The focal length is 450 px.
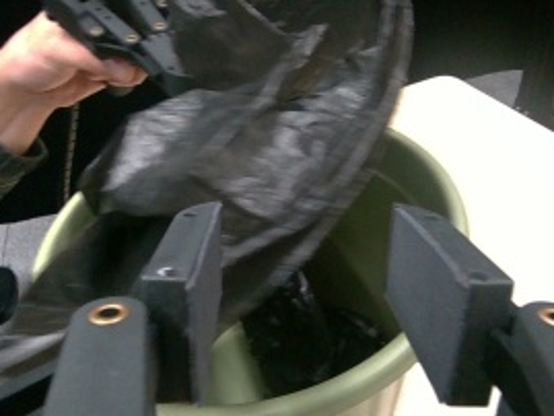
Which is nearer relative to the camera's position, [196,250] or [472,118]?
[196,250]

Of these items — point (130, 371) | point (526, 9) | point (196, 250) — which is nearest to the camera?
point (130, 371)

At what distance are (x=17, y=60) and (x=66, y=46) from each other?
4.8 centimetres

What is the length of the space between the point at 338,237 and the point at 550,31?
148.0cm

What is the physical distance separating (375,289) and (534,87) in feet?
5.07

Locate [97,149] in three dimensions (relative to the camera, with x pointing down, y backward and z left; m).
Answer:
(-0.175, -1.314, 0.535)

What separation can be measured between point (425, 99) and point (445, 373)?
64.6 centimetres

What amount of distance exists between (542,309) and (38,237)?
160.9cm

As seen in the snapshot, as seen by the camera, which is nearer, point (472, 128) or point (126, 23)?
point (126, 23)

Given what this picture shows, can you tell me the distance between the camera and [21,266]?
136.2 cm

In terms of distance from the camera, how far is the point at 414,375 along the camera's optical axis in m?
0.36

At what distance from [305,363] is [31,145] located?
0.28 m

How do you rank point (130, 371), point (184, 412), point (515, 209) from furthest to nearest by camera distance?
1. point (515, 209)
2. point (184, 412)
3. point (130, 371)

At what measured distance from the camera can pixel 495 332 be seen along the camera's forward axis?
2.77 inches

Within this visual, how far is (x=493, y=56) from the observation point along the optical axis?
156.7 centimetres

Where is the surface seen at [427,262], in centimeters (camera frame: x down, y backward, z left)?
(1.0, -8.3, -2.7)

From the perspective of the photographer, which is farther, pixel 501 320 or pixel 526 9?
pixel 526 9

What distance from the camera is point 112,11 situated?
0.925ft

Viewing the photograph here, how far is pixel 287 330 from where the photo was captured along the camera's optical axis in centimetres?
29.8

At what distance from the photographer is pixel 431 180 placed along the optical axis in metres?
0.24

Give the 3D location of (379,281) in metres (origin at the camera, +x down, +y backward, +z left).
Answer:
(0.053, -0.330, -0.075)

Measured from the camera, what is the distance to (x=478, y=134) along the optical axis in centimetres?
58.4

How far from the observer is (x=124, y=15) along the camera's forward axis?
282 millimetres
